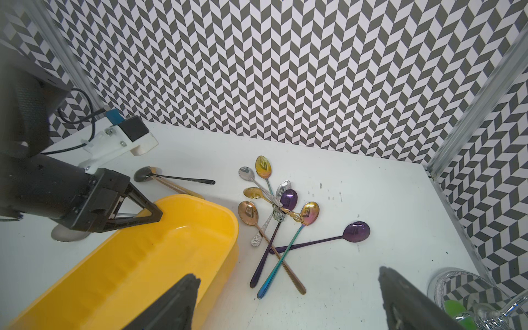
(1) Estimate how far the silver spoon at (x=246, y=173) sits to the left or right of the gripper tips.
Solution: left: 8.1 centimeters
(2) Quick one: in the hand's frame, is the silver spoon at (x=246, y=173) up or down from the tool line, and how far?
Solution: down: 13.8 centimeters
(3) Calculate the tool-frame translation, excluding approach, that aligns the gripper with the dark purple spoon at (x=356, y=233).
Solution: right: 16.3 centimeters, then down: 19.0 centimeters
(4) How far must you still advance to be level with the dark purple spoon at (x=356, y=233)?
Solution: 22.9 centimeters
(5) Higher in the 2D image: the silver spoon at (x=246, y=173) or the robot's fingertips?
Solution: the silver spoon at (x=246, y=173)
